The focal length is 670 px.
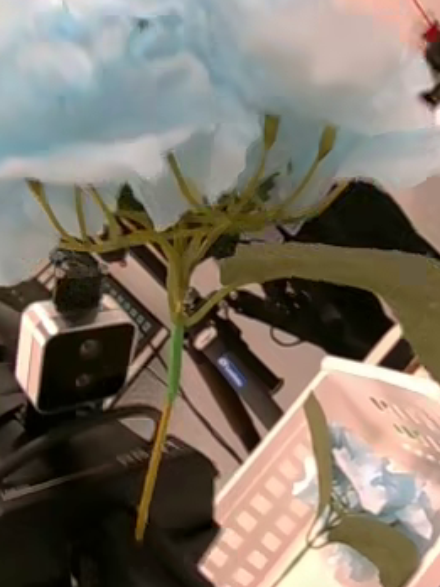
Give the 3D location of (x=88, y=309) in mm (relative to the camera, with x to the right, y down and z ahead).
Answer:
(-53, 7, 275)

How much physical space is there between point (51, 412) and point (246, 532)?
0.520 metres

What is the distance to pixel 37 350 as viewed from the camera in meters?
0.261

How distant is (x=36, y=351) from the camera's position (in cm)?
26.3

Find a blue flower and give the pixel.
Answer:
(172,93)

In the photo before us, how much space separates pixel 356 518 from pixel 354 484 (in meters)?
0.046

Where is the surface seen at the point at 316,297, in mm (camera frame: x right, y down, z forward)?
(162, 7, 1104)

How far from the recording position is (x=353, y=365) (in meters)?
0.716

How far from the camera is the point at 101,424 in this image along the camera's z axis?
11.55 inches

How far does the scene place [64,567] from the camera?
0.898 feet

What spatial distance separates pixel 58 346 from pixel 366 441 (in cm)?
58.3

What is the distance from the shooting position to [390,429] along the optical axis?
2.382 ft

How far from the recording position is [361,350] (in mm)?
1089

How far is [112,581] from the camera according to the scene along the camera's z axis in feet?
0.863

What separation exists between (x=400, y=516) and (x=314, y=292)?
0.555m
